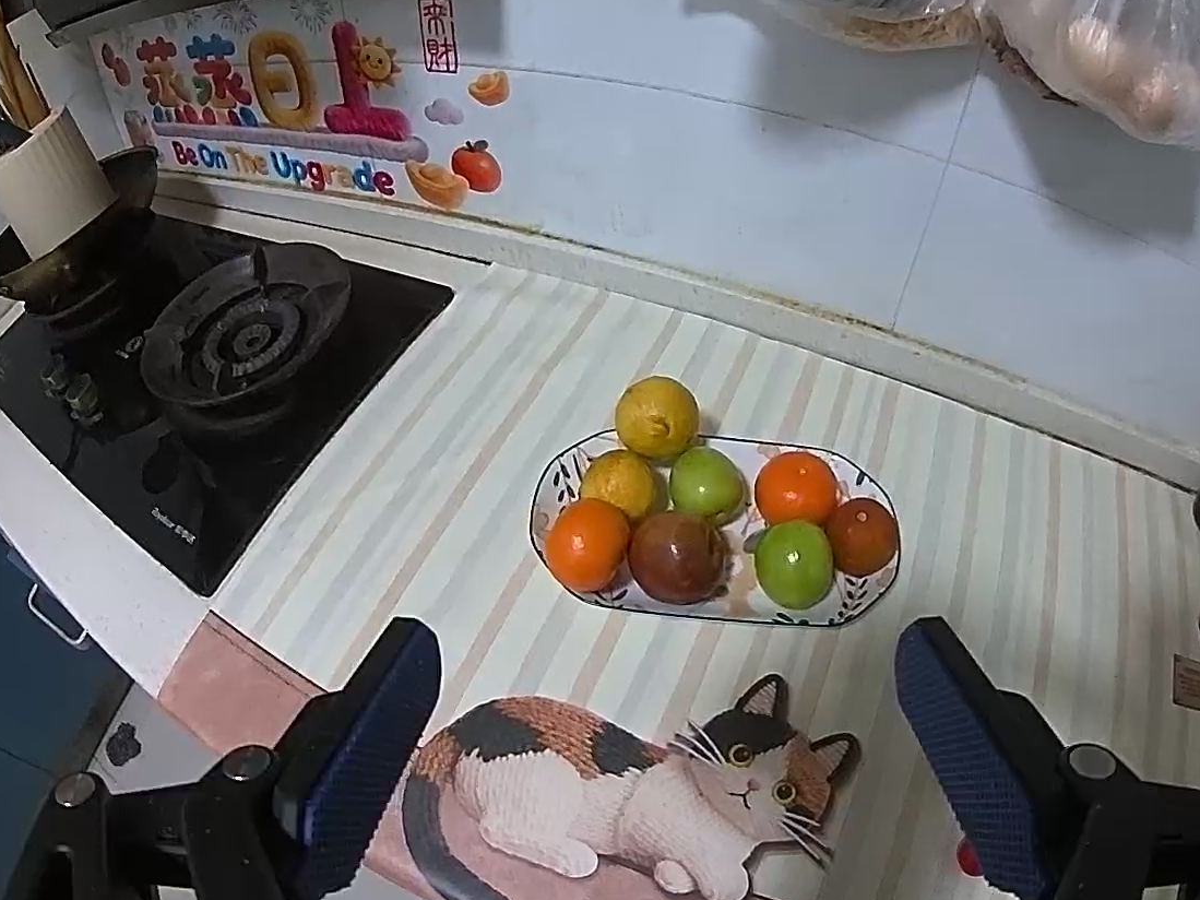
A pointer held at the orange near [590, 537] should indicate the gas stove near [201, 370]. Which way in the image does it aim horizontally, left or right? Left.
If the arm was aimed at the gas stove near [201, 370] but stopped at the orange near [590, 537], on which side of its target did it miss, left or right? Right.
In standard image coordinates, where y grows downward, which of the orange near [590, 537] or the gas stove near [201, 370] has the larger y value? The orange.
